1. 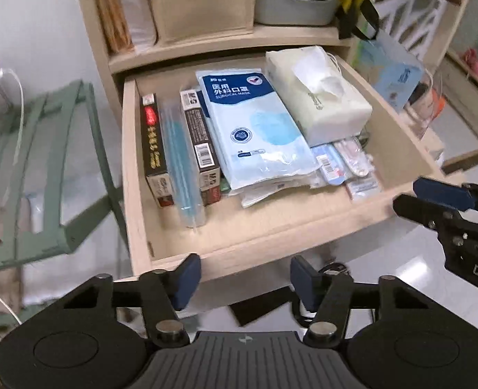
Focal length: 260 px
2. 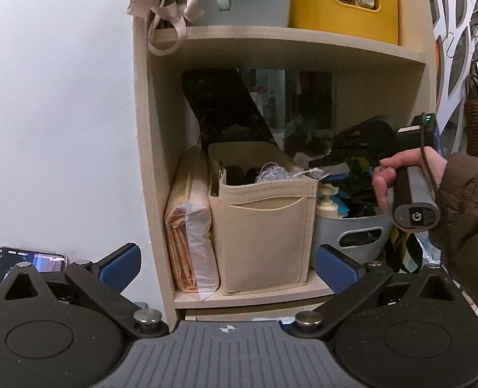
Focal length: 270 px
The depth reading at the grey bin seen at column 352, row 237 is 39.5 centimetres.
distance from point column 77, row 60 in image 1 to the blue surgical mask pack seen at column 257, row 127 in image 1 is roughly 25.9 centimetres
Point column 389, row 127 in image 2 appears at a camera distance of 27.8 centimetres.
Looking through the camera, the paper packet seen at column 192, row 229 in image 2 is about 35.1 centimetres away.
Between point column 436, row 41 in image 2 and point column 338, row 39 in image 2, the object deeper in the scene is point column 436, row 41 in image 2.
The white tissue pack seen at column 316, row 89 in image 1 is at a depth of 27.9 centimetres.
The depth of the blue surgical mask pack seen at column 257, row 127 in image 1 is 29.2 centimetres.
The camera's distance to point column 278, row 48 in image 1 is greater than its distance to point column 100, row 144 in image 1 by 6.4 centimetres.
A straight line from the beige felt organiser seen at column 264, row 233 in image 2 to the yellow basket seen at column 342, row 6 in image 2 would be 34.2 centimetres long.
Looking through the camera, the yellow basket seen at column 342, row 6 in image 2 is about 29.6 centimetres away.
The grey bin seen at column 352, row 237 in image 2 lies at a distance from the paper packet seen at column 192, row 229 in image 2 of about 24.5 centimetres.
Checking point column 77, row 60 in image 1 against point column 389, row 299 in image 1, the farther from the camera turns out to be point column 77, row 60 in image 1.
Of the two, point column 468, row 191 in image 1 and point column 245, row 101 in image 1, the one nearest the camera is point column 468, row 191 in image 1.
